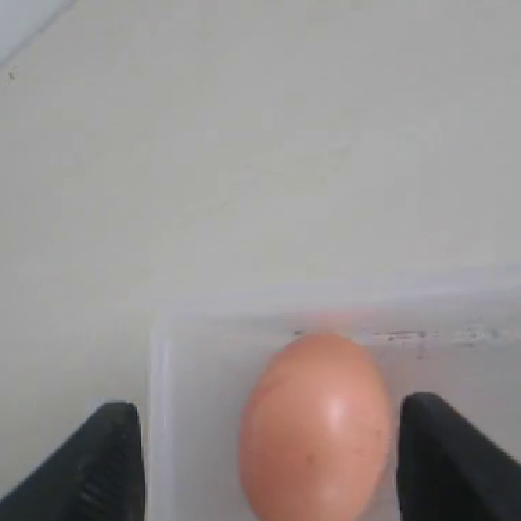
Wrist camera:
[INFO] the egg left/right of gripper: Right
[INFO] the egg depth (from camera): 173 mm
